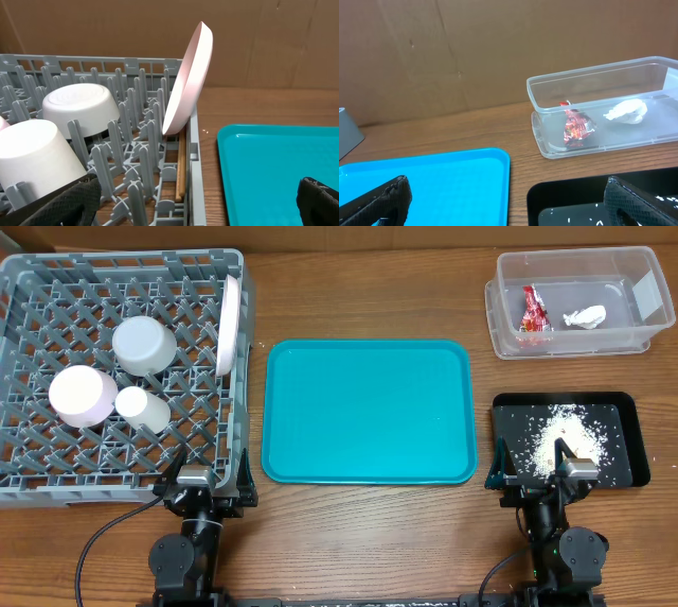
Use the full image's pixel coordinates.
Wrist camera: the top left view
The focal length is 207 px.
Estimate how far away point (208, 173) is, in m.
0.324
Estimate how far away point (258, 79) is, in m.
0.618
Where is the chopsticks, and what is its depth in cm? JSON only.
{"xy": [180, 169], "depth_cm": 27.2}
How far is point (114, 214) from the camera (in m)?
0.237
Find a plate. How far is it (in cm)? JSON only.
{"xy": [189, 77], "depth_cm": 24.8}
